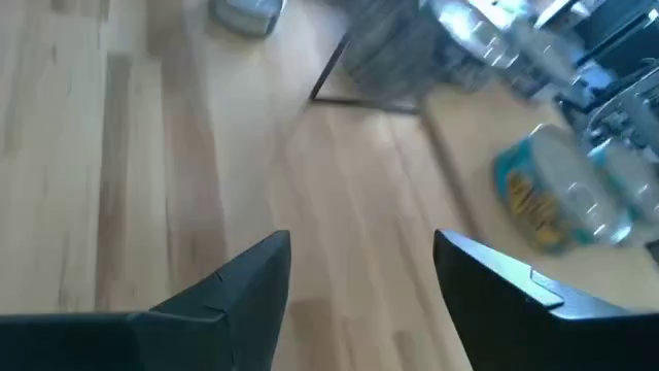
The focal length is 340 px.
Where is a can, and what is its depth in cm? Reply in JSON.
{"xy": [566, 209], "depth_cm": 19.5}
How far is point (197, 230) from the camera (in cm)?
26.8
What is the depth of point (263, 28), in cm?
40.2
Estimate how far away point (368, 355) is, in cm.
28.4
